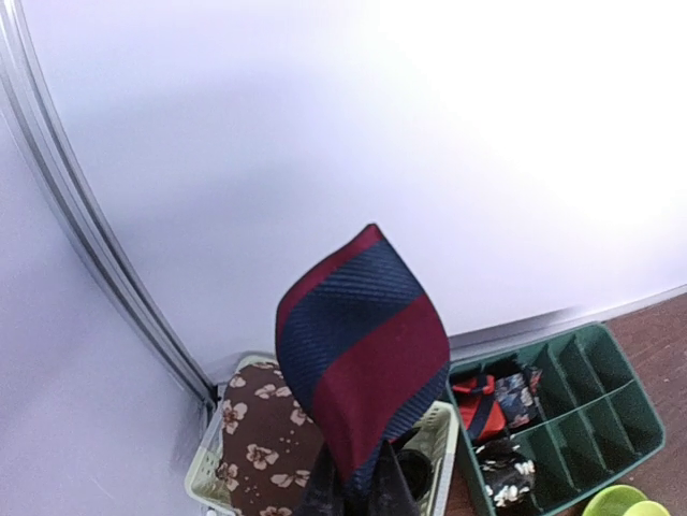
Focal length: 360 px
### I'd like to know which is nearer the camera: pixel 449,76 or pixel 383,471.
pixel 383,471

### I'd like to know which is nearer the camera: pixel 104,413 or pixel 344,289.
pixel 344,289

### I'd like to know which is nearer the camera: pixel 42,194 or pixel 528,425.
pixel 42,194

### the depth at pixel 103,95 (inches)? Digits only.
8.4

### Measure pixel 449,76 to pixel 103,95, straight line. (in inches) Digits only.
11.0

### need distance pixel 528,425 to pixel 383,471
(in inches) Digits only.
17.3

